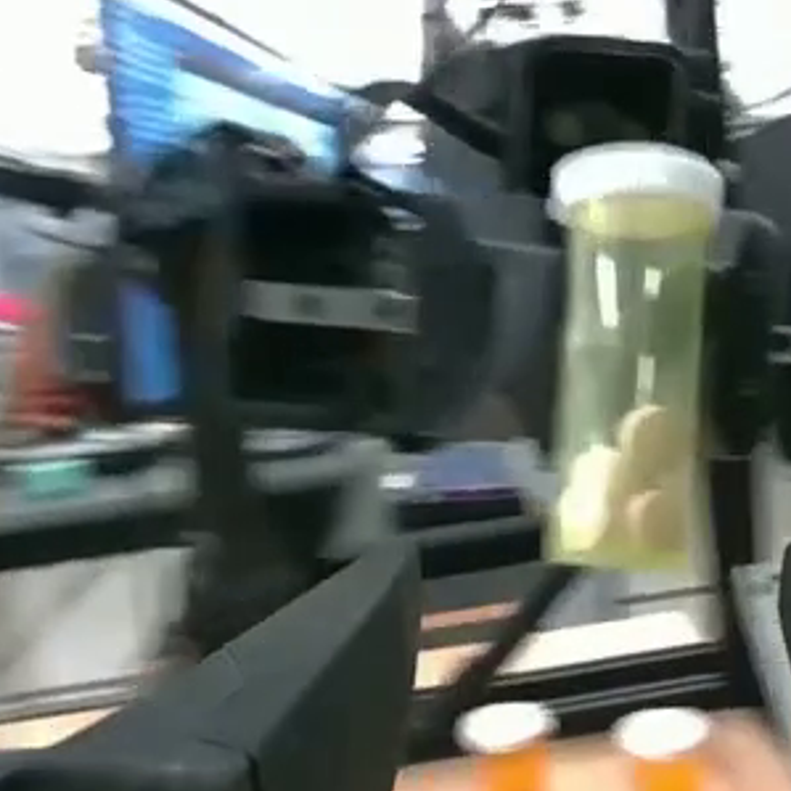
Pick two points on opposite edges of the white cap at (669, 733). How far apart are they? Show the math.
True span ≈ 5.2 cm
Edge pixels: (615, 738), (707, 730)
Span in pixels = √((707 - 615)² + (738 - 730)²) = 92 px
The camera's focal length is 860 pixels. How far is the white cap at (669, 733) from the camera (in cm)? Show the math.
Distance = focal length × true span / span in pixels = 860 × 5.2 / 92 = 48.6 cm
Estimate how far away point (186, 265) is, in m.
0.494
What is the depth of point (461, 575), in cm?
91.3
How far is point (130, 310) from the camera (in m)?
0.771
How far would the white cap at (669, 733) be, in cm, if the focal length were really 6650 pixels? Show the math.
Distance = focal length × true span / span in pixels = 6650 × 5.2 / 92 = 375.9 cm
